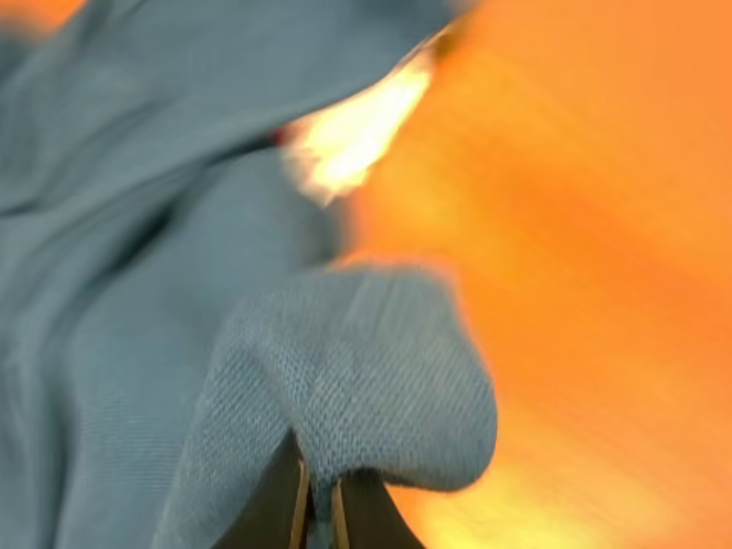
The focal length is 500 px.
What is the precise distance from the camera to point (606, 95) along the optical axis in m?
0.43

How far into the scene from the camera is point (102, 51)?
332 millimetres

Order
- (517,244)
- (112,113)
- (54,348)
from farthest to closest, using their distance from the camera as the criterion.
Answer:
(517,244), (112,113), (54,348)

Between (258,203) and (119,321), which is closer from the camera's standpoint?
(119,321)

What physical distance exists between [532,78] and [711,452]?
0.33 meters

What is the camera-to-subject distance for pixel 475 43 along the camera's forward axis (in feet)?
1.43

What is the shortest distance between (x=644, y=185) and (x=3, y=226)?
49.1 centimetres

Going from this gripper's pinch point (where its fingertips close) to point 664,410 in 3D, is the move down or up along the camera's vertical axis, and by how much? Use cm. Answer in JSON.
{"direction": "down", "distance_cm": 6.7}

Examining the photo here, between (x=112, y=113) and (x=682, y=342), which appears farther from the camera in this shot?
(x=682, y=342)

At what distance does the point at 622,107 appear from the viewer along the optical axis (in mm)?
432

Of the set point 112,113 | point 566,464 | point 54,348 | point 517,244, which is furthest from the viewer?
point 517,244

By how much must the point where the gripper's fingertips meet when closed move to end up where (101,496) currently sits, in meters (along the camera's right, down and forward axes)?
(-0.135, 0.087, 0.162)

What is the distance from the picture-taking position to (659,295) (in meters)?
0.41

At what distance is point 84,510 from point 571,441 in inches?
12.26

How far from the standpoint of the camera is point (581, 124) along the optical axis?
44.2 cm

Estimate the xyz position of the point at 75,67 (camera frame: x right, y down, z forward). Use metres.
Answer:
(-0.202, -0.144, 0.326)

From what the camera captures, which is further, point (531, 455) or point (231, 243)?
point (531, 455)

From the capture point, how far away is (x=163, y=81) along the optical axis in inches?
13.37

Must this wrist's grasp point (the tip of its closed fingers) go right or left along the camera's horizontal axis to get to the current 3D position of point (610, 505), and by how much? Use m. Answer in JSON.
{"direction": "right", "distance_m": 0.175}

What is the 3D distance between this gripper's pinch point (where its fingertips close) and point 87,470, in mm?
231

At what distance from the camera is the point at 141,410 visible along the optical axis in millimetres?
267

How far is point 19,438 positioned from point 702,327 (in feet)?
1.61

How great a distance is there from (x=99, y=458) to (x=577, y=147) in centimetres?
42.3

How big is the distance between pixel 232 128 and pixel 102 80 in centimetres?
9.6

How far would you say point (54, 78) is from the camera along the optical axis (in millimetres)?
322

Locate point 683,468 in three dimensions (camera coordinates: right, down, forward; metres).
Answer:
(0.229, 0.141, 0.374)

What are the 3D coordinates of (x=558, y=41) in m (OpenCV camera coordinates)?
(0.159, -0.193, 0.424)
